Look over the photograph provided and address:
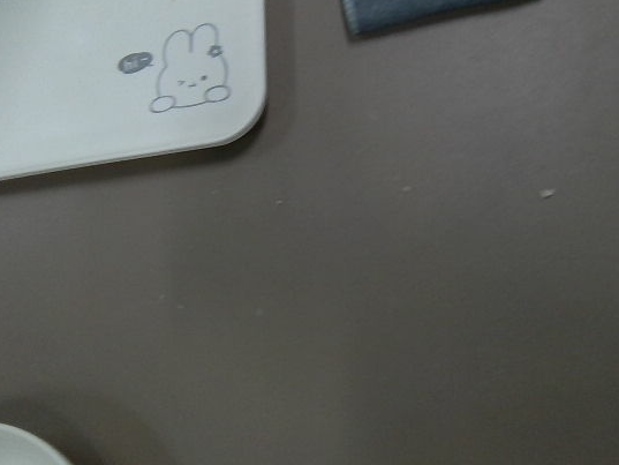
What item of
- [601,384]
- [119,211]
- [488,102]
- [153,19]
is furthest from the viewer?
[153,19]

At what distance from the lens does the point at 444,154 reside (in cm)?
31.0

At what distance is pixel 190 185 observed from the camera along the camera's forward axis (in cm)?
35.4

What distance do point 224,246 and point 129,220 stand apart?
0.07 meters

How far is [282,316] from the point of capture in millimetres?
316

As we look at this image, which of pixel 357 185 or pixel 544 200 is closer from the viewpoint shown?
pixel 544 200

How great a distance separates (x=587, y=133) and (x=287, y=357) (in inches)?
8.29

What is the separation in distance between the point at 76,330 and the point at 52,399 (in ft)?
0.15

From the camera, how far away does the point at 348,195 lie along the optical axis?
1.054ft

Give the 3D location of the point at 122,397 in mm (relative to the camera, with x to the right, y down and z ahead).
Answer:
(-115, 101, 334)

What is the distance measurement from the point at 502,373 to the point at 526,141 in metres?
0.13

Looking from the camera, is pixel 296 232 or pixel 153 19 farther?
pixel 153 19

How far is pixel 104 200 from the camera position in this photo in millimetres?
370

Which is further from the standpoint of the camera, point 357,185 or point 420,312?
point 357,185

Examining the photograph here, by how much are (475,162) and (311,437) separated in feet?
0.59

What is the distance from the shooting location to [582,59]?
299mm

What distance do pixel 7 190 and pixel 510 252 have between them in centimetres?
35.0

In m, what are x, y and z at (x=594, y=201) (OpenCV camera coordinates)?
(0.153, -0.017, 0.281)

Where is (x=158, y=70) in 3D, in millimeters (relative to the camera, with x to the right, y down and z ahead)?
(-107, -115, 380)

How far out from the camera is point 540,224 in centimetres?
28.6

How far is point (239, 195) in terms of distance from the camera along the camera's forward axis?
342 millimetres

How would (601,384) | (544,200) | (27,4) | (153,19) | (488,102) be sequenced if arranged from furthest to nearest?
1. (27,4)
2. (153,19)
3. (488,102)
4. (544,200)
5. (601,384)

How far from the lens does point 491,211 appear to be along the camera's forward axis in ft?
0.97
